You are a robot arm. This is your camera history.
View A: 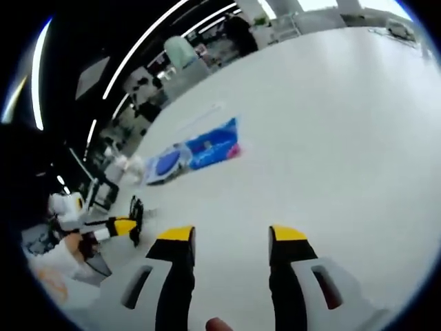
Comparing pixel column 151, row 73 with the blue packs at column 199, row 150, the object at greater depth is pixel column 151, row 73.
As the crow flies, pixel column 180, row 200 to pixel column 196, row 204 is 5.2 cm.
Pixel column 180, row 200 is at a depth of 27.5 cm.
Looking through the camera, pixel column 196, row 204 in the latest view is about 24.4 cm away.
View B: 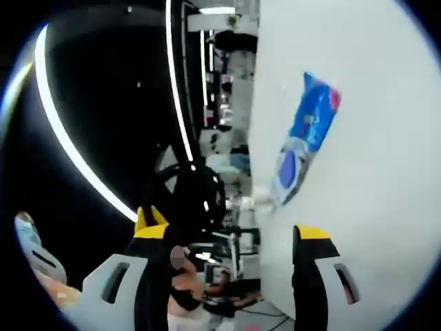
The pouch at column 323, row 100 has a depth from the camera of 17.9 cm.
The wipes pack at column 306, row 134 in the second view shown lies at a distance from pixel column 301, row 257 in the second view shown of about 23.3 cm.
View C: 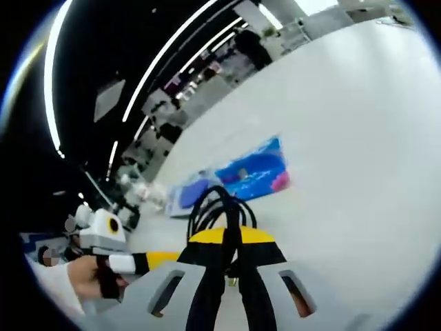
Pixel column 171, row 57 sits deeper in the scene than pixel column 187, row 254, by 362.3 cm.
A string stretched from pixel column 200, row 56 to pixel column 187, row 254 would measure 354.6 cm.
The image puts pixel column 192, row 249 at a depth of 6.9 cm.
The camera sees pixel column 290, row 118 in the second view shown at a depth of 34.1 cm.
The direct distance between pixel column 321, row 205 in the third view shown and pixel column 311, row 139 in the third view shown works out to 11.2 cm.
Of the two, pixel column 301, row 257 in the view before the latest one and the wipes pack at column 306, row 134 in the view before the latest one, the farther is the wipes pack at column 306, row 134 in the view before the latest one.
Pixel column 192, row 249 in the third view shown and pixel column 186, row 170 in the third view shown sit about 45.9 cm from each other.
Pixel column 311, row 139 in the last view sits 20.1 cm from the camera.
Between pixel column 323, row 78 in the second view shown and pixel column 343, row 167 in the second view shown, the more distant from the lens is pixel column 323, row 78 in the second view shown.
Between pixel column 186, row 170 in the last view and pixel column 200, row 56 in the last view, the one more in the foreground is pixel column 186, row 170 in the last view.
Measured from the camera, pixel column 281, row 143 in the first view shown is 21.7 cm away.
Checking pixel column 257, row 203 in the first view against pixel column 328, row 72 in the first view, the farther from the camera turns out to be pixel column 328, row 72 in the first view.
